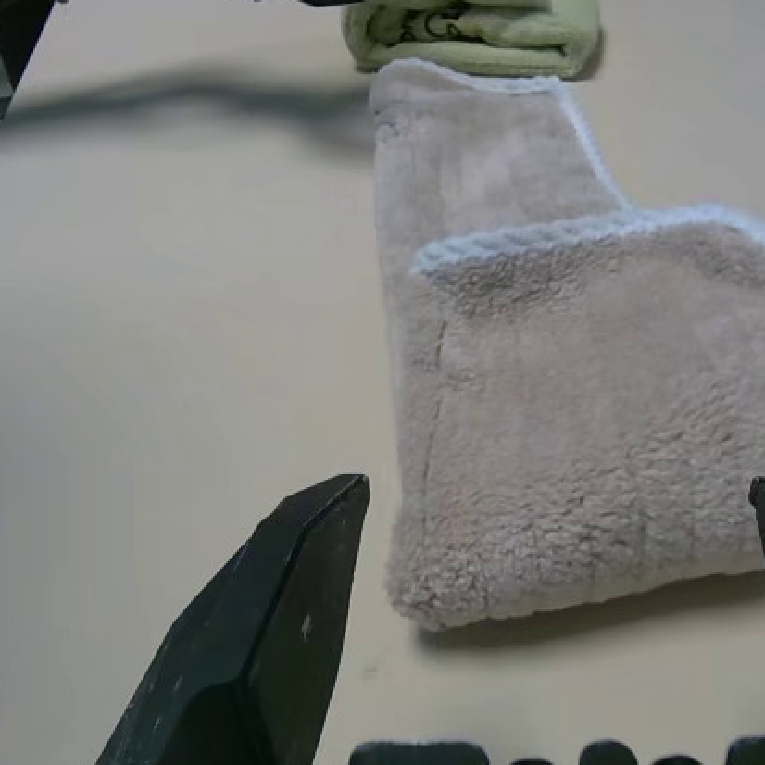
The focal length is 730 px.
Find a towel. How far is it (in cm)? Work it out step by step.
Position in the image: (476, 32)
Edge pixels: (345, 34), (599, 34)
Span in pixels = 599 - 345 = 254 px
Physical span ≈ 16.2 cm
Depth = focal length * physical span / span in pixels = 730 * 16.2 / 254 = 46.6 cm
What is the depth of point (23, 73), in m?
0.456
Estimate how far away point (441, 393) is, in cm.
21.2
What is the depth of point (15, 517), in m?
0.214
